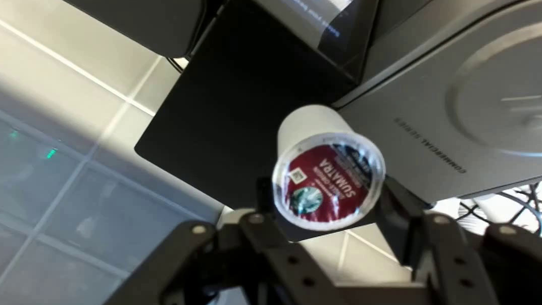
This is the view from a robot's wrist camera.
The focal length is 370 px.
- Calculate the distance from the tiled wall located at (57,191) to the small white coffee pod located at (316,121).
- about 368 mm
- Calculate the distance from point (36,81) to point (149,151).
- about 227 mm
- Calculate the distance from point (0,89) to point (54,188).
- about 135 mm
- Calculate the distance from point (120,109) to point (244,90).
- about 320 mm
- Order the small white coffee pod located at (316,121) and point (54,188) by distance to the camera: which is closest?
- the small white coffee pod located at (316,121)
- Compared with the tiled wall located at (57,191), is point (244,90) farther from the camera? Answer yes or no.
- no
